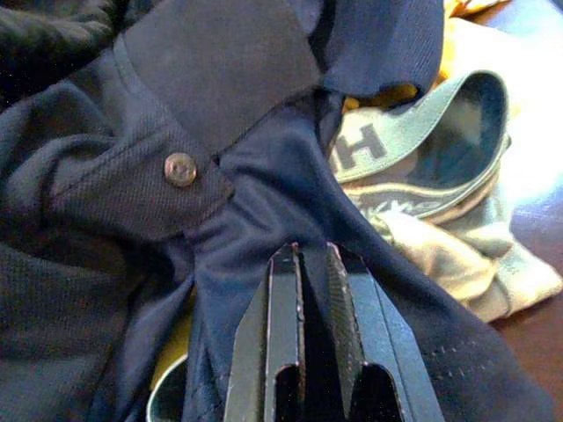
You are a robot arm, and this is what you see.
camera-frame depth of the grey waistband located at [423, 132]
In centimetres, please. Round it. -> It's about 11 cm away.
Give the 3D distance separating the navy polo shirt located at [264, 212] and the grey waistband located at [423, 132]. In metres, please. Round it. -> Best guess: 0.06 m.
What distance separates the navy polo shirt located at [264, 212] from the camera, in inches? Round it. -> Roughly 4 in.
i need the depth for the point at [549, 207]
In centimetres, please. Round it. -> Somewhere near 14 cm.
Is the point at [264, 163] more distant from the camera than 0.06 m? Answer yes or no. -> yes
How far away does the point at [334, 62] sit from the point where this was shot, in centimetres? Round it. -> Depth: 13 cm.
